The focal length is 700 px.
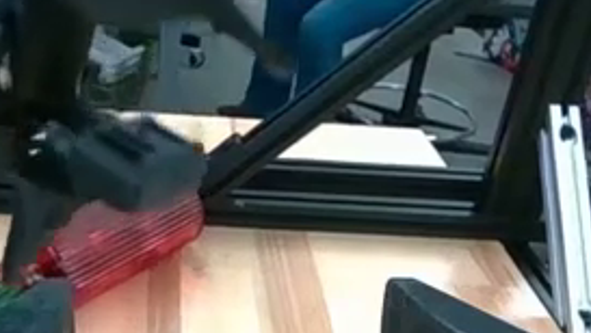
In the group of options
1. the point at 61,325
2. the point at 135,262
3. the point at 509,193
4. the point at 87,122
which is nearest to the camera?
the point at 61,325

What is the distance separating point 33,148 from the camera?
0.273 meters

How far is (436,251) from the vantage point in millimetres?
516

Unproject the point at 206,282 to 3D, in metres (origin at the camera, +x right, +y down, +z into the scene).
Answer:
(-0.057, 0.073, 0.439)

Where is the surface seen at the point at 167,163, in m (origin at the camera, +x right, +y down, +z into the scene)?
(-0.048, -0.001, 0.257)

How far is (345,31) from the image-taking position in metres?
2.120

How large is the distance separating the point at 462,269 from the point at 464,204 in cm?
6.5

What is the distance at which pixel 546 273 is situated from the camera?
51.3 cm

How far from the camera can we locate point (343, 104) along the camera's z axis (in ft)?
1.553

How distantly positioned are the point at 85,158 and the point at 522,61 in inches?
13.07

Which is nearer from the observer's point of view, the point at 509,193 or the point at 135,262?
the point at 135,262

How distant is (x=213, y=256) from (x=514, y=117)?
0.224 m

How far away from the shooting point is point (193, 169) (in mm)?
270

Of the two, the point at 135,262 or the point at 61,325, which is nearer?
the point at 61,325

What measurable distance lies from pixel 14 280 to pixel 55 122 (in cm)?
9.9

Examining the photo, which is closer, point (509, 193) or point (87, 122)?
point (87, 122)

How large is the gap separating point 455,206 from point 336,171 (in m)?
0.090

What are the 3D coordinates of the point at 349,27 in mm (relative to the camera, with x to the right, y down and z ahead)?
(144, -403, 2112)

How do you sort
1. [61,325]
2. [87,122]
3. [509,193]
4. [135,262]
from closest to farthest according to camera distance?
[61,325] < [87,122] < [135,262] < [509,193]

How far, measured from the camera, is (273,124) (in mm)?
477

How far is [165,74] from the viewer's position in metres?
2.621

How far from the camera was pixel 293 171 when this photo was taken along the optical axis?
0.544m
